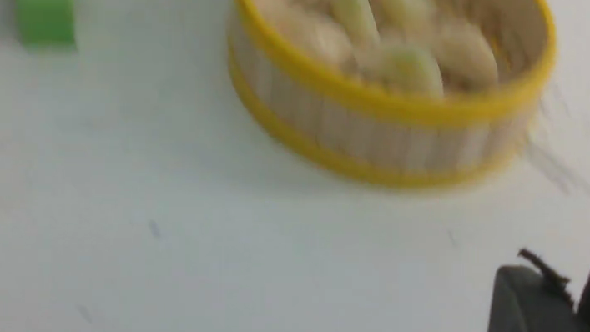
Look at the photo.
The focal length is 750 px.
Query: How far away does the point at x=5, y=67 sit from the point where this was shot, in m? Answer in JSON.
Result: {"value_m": 0.489}
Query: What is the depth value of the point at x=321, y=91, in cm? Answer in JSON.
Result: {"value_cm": 45.0}
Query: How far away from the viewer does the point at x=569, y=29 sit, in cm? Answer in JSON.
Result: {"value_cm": 64.0}
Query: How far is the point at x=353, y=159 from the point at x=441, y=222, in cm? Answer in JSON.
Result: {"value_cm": 6.5}
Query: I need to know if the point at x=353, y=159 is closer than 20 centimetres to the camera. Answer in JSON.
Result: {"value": false}
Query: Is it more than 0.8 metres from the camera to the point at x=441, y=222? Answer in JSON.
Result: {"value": false}
